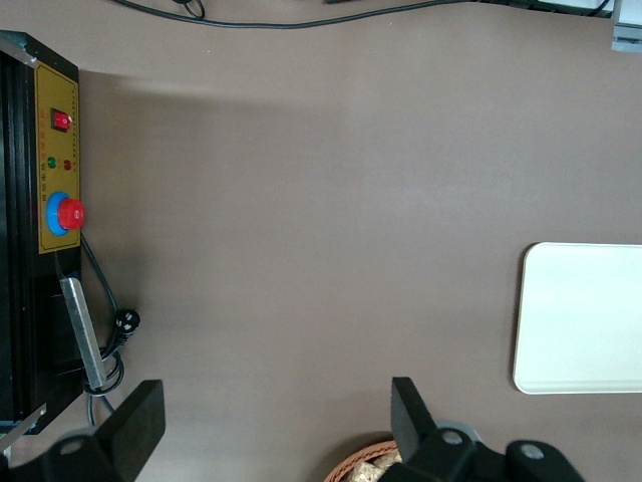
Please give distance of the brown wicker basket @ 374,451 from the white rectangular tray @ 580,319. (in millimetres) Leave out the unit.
407
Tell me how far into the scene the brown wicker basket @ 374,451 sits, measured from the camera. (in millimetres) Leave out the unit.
603
